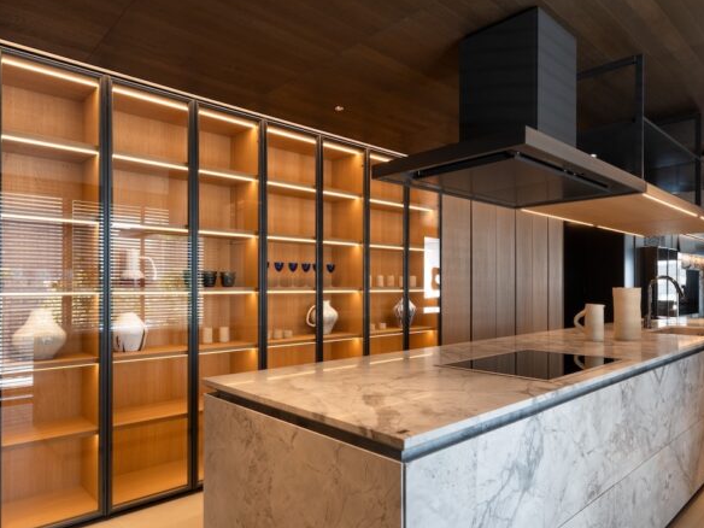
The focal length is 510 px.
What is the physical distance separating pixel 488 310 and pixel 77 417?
3630mm

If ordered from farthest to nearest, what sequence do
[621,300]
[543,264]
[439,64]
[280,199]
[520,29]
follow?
[543,264]
[280,199]
[621,300]
[439,64]
[520,29]

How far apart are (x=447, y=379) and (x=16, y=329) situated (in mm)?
2139

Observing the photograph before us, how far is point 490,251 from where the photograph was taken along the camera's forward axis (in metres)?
5.06

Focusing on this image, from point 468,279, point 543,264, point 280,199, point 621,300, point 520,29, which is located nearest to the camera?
point 520,29

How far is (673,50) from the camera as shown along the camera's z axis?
2.63 meters

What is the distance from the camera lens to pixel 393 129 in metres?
3.75

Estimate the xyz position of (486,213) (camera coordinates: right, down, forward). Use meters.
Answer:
(1.32, -0.49, 5.04)

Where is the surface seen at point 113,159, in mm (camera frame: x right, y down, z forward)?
(-1346, -588, 2899)

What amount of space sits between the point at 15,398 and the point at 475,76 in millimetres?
2778

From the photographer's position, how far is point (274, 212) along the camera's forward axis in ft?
12.8

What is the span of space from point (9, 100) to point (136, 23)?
0.93 m

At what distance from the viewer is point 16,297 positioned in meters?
2.54

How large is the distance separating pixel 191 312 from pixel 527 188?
2.13m

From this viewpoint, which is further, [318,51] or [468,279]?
[468,279]

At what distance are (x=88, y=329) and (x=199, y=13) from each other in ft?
5.69

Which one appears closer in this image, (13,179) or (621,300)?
(13,179)

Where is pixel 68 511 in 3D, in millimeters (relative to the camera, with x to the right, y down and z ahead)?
(-1514, 1323, 2692)

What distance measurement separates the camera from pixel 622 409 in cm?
212

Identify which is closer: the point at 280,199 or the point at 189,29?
the point at 189,29

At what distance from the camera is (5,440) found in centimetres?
249

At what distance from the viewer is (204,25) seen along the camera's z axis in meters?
2.35

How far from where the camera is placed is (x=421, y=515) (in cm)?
123
